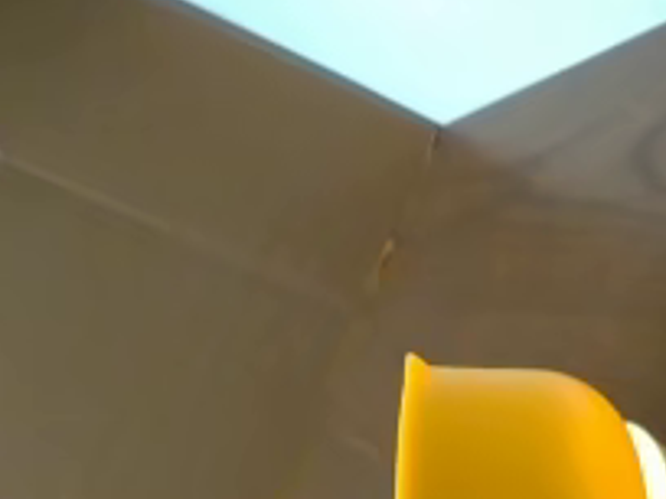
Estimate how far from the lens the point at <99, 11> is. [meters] ~1.101 m
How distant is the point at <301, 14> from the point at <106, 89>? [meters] ~0.223 m
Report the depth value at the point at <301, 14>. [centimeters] ~102.0 cm
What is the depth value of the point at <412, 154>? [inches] ~45.7 in
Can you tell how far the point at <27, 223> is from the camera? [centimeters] ~107.9 cm
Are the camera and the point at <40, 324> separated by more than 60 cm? Yep
